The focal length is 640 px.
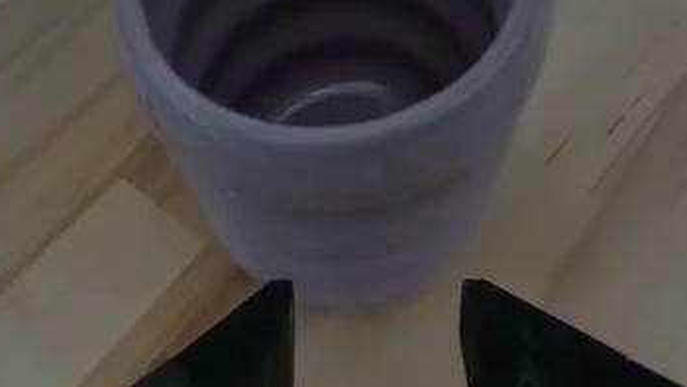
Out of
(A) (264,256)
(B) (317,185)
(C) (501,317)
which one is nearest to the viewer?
(C) (501,317)

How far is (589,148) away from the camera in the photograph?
0.718 feet

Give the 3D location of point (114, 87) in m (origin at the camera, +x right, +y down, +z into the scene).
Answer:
(-0.086, -0.040, 0.237)

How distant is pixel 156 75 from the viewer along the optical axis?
0.362ft

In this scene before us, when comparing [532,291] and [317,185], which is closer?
[317,185]

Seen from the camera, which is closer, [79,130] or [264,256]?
[264,256]

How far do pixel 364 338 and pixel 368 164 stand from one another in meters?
0.10

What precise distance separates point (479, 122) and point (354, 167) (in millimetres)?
23

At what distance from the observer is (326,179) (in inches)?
4.26

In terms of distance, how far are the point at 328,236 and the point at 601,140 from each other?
0.13 metres

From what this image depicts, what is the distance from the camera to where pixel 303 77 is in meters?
0.19

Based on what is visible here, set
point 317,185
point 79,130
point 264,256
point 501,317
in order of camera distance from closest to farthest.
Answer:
1. point 501,317
2. point 317,185
3. point 264,256
4. point 79,130

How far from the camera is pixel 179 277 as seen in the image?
0.21 metres

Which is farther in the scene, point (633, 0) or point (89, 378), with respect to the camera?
point (633, 0)

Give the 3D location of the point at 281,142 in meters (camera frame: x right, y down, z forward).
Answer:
(-0.010, -0.008, 0.104)

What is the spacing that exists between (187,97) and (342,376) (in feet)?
0.37

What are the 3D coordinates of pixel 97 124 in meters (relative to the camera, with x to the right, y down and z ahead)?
(-0.090, -0.025, 0.231)

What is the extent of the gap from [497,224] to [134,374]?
0.12 m

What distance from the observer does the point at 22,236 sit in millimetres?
215

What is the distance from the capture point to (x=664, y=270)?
0.660 feet

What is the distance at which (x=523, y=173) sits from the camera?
0.709 ft

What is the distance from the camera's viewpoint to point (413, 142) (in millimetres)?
105

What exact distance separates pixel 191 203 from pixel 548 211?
4.71 inches
